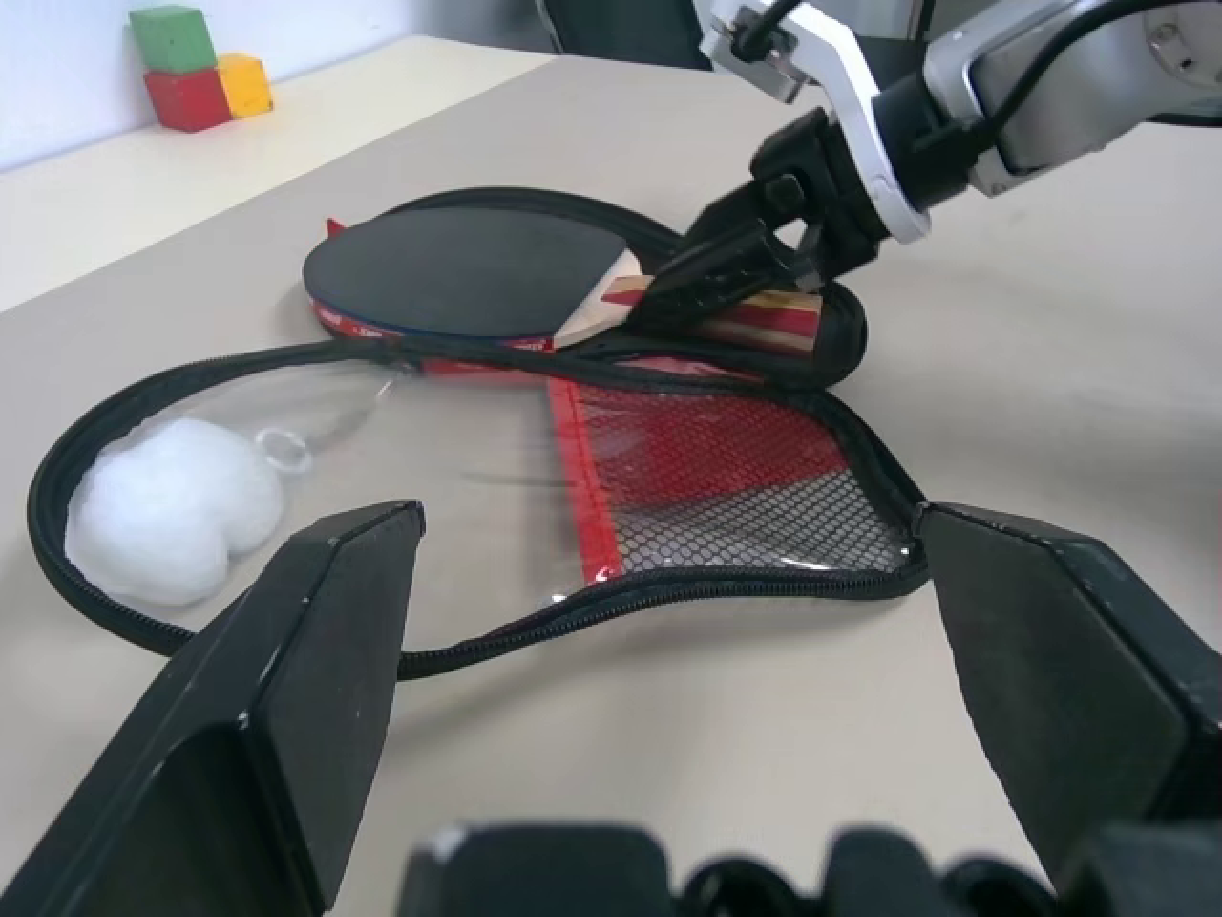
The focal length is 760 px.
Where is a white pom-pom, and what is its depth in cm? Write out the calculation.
Location: (163, 511)
Edges: (110, 455), (227, 564)
Size in the image = sqrt((227 - 110)^2 + (564 - 455)^2) = 160 px
True size ≈ 4.6 cm
Depth = focal length * true size / size in the image = 760 * 4.6 / 160 = 21.8 cm
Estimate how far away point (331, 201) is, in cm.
45.5
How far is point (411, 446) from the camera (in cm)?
28.0
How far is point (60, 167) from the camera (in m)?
0.541
